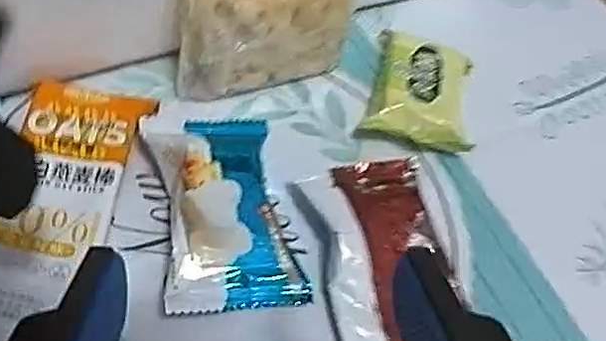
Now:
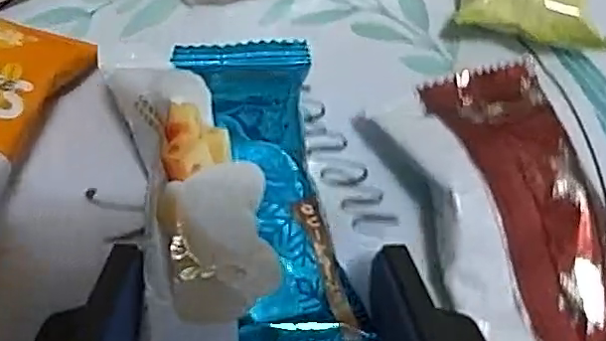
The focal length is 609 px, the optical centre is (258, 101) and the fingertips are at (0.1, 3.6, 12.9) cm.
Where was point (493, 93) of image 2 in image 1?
[381, 177]
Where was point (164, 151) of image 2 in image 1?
[183, 174]
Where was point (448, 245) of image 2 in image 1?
[334, 268]
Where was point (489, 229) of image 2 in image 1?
[363, 262]
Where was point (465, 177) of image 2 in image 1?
[352, 229]
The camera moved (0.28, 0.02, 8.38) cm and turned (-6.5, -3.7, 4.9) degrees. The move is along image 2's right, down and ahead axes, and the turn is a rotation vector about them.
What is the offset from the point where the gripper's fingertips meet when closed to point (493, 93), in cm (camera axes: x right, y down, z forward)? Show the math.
Same point in image 1: (381, 177)
Lens distortion: too large to triangulate
Estimated depth: about 14.7 cm
Right of the camera: about 6.0 cm
Down from the camera: about -0.2 cm
Offset = (right, down, depth) - fingertips = (6.0, -0.2, 14.7) - (0.1, 3.6, 12.9) = (5.9, -3.8, 1.8) cm
Would the fingertips close on that exact spot? no
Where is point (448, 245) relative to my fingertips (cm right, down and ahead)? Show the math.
Same point in image 1: (334, 268)
Lens distortion: too large to triangulate
Estimated depth: about 12.7 cm
Right of the camera: about 4.2 cm
Down from the camera: about 3.2 cm
Offset = (right, down, depth) - fingertips = (4.2, 3.2, 12.7) - (0.1, 3.6, 12.9) = (4.1, -0.4, -0.2) cm
Would the fingertips close on that exact spot? maybe
